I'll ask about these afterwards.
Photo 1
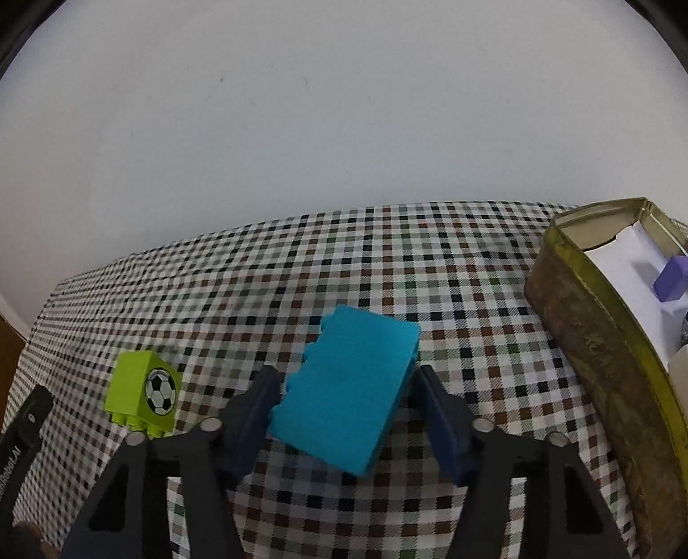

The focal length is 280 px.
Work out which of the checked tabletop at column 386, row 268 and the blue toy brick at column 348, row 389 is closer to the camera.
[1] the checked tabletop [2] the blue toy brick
2
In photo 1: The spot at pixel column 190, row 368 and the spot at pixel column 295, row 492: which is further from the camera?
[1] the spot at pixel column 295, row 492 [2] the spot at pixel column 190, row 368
2
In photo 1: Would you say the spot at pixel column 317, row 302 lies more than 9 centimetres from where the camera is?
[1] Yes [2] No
1
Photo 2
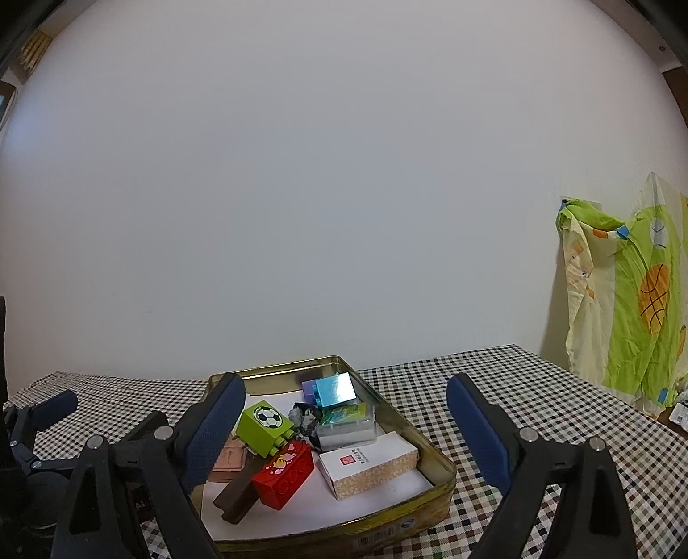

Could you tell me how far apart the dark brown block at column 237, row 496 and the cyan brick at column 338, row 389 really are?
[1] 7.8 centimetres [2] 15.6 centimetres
2
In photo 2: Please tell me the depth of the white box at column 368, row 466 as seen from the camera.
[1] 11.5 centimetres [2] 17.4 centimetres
2
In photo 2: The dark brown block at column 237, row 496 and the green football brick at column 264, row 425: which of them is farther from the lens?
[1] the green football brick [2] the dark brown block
1
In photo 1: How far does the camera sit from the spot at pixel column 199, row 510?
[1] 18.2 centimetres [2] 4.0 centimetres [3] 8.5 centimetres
2
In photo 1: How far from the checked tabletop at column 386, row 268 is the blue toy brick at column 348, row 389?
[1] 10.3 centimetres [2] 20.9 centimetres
1
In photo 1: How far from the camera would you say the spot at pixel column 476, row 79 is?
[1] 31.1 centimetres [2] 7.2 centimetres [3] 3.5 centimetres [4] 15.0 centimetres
4
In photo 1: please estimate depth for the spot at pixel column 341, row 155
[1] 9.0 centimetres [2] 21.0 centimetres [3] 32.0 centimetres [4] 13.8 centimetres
2
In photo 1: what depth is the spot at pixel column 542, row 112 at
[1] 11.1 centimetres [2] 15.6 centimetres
2
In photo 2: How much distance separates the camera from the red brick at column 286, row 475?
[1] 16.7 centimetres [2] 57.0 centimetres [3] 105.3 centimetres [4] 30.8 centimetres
1
